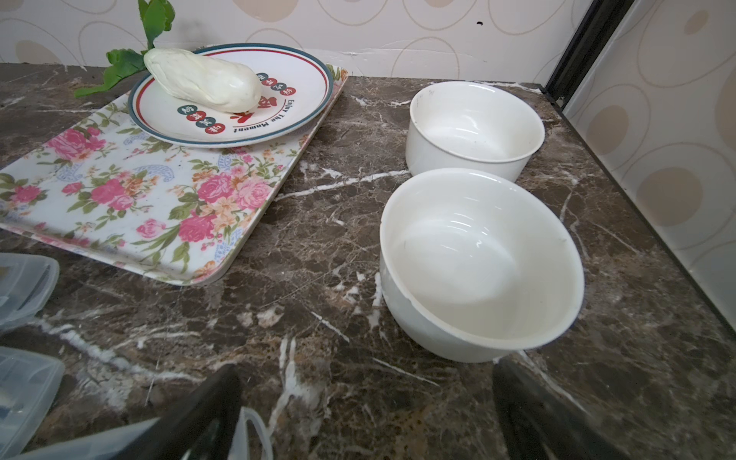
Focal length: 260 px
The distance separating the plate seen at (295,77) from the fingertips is 32 centimeters.
